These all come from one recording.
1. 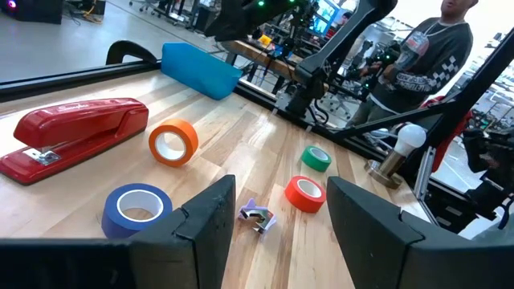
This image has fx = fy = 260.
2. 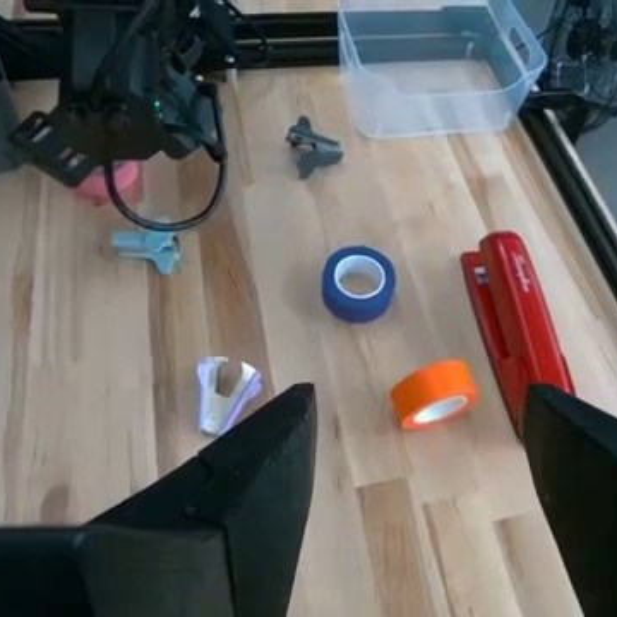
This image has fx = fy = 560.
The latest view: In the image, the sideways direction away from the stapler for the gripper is left.
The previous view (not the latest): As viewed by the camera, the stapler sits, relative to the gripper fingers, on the left.
